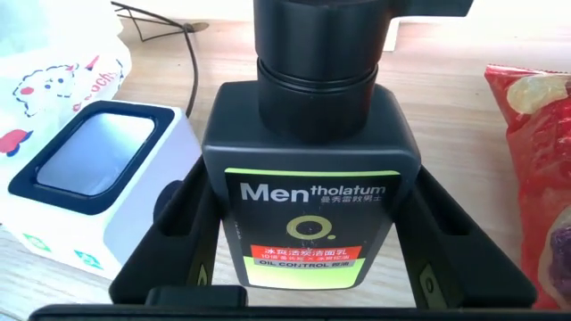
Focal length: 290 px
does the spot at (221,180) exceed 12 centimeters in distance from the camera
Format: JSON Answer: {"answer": false}
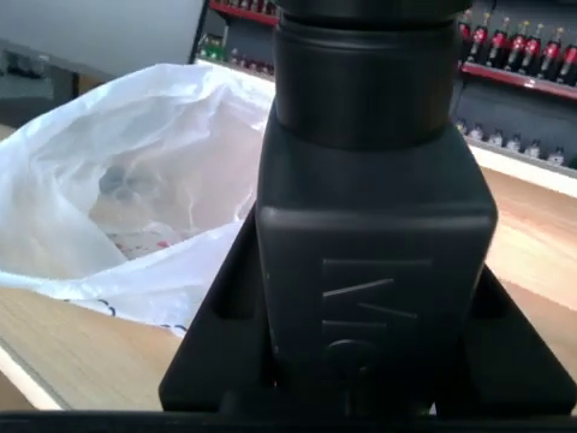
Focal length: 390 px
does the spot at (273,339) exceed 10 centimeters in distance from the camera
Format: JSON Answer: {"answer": false}
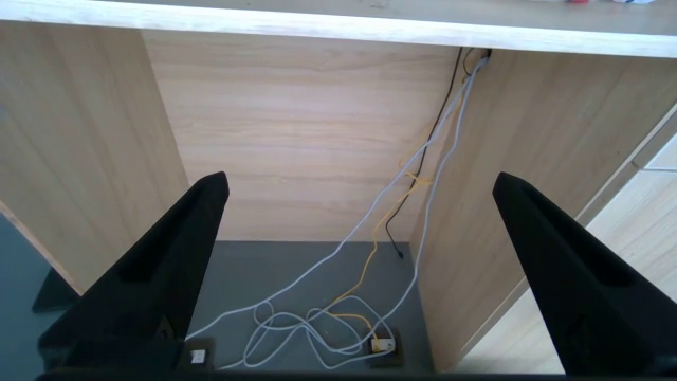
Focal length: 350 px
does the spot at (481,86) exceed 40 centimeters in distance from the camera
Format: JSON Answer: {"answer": true}
